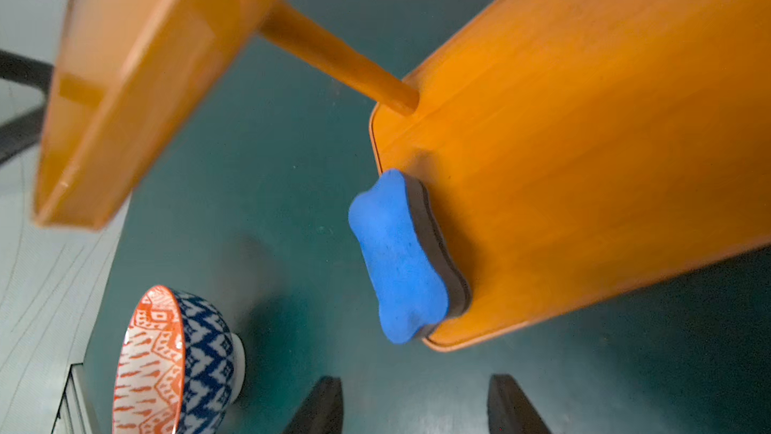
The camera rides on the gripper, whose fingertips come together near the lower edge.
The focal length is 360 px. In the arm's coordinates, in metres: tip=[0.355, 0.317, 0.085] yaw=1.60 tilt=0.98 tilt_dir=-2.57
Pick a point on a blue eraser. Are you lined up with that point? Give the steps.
Blue eraser: pixel (420, 286)
Where the gripper would land, going straight down: (518, 379)
Offset right in the picture ≈ -0.028 m
Offset up in the picture ≈ 0.035 m
Picture right, in the arm's axes = (cos(yaw), sin(yaw)) = (cos(1.60), sin(1.60)) = (-0.029, 1.000)
Picture up, in the arm's axes = (-sin(yaw), cos(yaw)) = (-1.000, -0.029)
Move = offset right × picture right + offset up × picture up = -0.028 × (-0.029, 1.000) + 0.035 × (-1.000, -0.029) = (-0.034, -0.029) m
Goal = tip + move = (0.355, 0.317) + (-0.034, -0.029) = (0.321, 0.288) m
Length of the move = √((-0.034)² + (-0.029)²) = 0.045 m
Lined up (within 0.02 m)? 0.045 ≥ 0.02, so no
